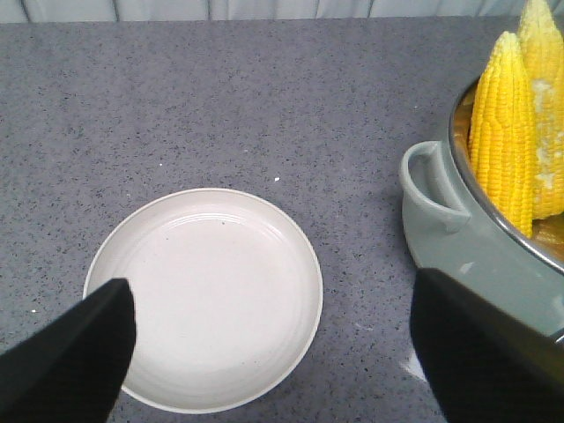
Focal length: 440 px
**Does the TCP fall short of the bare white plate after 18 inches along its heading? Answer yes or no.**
no

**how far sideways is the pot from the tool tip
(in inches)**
5.5 inches right

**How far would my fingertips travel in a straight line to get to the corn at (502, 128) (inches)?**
11.1 inches

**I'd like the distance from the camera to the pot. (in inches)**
12.6 inches

